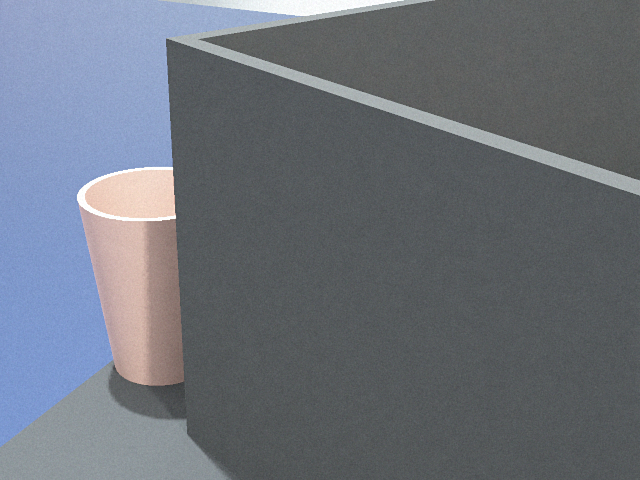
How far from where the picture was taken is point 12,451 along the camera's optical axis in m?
0.406

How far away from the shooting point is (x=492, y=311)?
0.848 feet

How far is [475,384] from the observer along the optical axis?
0.271 meters

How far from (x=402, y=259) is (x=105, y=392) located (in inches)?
8.51

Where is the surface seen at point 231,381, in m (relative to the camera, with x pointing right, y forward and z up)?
(-0.034, 0.377, -0.055)

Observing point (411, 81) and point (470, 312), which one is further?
point (411, 81)

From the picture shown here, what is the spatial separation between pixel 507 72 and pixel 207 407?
213mm

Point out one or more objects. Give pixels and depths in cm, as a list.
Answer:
- cup (137, 270): 42.1 cm

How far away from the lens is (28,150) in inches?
134.42

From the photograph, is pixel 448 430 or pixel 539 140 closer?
pixel 448 430

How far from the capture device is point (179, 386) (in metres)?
0.453

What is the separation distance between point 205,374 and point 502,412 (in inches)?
6.22

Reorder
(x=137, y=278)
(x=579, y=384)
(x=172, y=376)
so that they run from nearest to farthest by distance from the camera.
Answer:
(x=579, y=384) < (x=137, y=278) < (x=172, y=376)

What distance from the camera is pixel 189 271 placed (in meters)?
0.379

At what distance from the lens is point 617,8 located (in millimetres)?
510

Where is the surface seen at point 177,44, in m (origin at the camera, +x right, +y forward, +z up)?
(-0.050, 0.343, 0.069)

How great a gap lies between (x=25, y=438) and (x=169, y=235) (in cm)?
10.6

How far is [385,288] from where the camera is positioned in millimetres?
290
